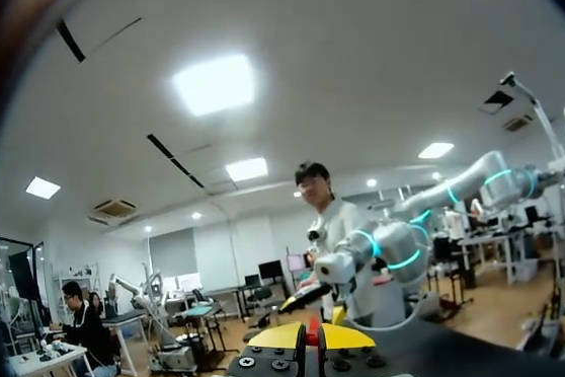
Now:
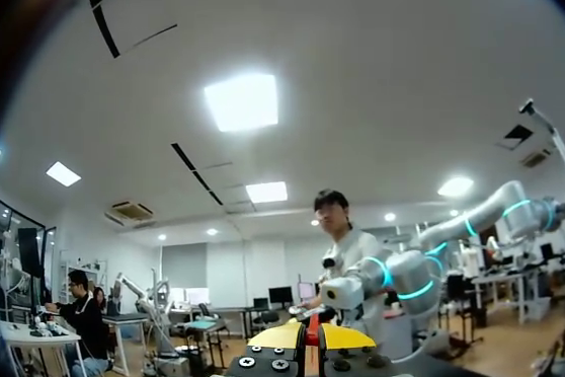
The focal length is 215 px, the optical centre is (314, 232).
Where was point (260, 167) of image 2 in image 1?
[238, 146]
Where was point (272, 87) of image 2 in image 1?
[245, 67]
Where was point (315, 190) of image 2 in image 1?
[296, 163]
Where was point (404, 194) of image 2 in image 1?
[385, 159]
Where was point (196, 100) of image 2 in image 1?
[167, 89]
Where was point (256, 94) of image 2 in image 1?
[229, 75]
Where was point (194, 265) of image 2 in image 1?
[183, 251]
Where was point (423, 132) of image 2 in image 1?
[401, 99]
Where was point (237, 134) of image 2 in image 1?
[212, 116]
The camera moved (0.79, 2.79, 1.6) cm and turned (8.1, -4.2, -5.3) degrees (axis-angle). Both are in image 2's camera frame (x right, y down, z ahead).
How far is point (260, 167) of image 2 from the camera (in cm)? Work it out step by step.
In image 1: (238, 146)
Lens distortion: too large to triangulate
Depth by eye ≈ 257.8 cm
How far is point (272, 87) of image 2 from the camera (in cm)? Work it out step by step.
In image 1: (245, 67)
Lens distortion: too large to triangulate
Depth by eye ≈ 135.8 cm
